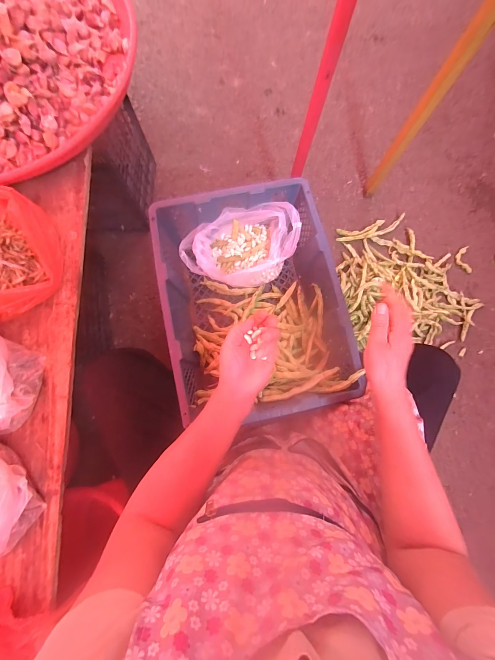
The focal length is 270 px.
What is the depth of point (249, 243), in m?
0.600
